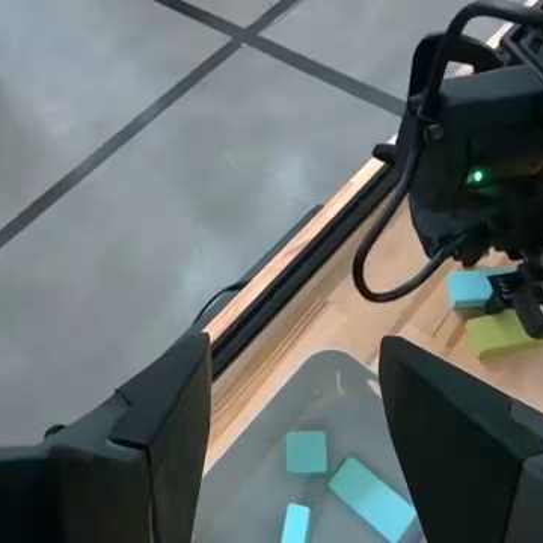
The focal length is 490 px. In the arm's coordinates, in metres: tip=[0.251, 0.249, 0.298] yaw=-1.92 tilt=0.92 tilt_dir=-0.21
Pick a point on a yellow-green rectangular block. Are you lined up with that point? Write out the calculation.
Yellow-green rectangular block: pixel (498, 337)
Spot straight below the gripper: (354, 512)
Error right in the picture ≈ 0.131 m
Error up in the picture ≈ 0.129 m
Picture right, in the arm's axes = (cos(yaw), sin(yaw)) = (cos(-1.92), sin(-1.92)) = (-0.342, -0.940)
Picture up, in the arm's axes = (-sin(yaw), cos(yaw)) = (0.940, -0.342)
Move = error right * picture right + error up * picture up = 0.131 * (-0.342, -0.940) + 0.129 * (0.940, -0.342) = (0.076, -0.167) m
Target = tip + move = (0.251, 0.249) + (0.076, -0.167) = (0.327, 0.082) m
Distance to move = sqrt(0.076^2 + (-0.167)^2) = 0.183 m
Lined up (within 0.02 m)? 0.183 >= 0.02, so no
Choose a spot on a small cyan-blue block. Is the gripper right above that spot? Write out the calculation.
Small cyan-blue block: pixel (468, 285)
Spot straight below the gripper: (354, 512)
Error right in the picture ≈ 0.116 m
Error up in the picture ≈ 0.178 m
Picture right, in the arm's axes = (cos(yaw), sin(yaw)) = (cos(-1.92), sin(-1.92)) = (-0.342, -0.940)
Picture up, in the arm's axes = (-sin(yaw), cos(yaw)) = (0.940, -0.342)
Move = error right * picture right + error up * picture up = 0.116 * (-0.342, -0.940) + 0.178 * (0.940, -0.342) = (0.128, -0.170) m
Target = tip + move = (0.251, 0.249) + (0.128, -0.170) = (0.379, 0.079) m
Distance to move = sqrt(0.128^2 + (-0.170)^2) = 0.213 m
Lined up (within 0.02 m)? 0.213 >= 0.02, so no
